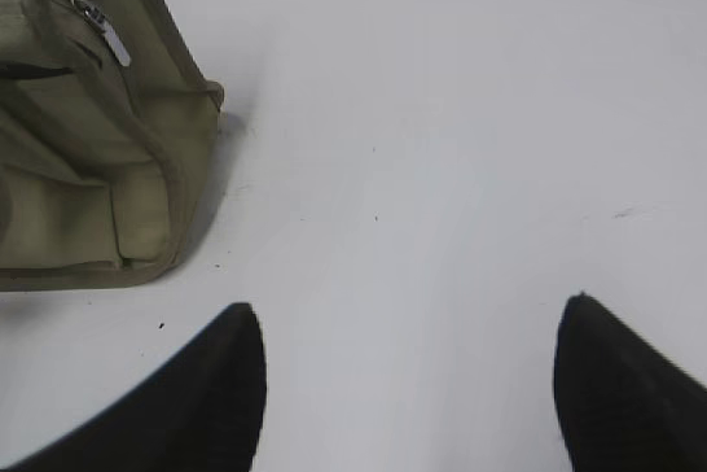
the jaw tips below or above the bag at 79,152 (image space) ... below
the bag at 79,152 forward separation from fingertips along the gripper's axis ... 8.7 inches
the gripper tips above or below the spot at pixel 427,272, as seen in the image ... below
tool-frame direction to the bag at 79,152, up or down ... down
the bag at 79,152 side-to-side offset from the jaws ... 6.6 inches to the left
